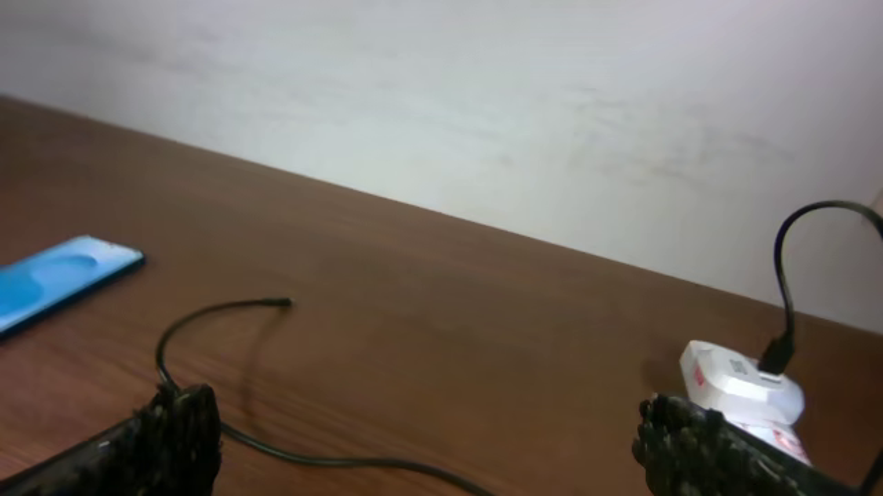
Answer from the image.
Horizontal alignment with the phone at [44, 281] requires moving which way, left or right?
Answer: left
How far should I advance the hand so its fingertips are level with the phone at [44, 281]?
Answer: 0.244 meters
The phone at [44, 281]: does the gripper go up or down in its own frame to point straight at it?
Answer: down
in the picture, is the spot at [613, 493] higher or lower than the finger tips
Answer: lower
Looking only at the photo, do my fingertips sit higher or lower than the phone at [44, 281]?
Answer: lower
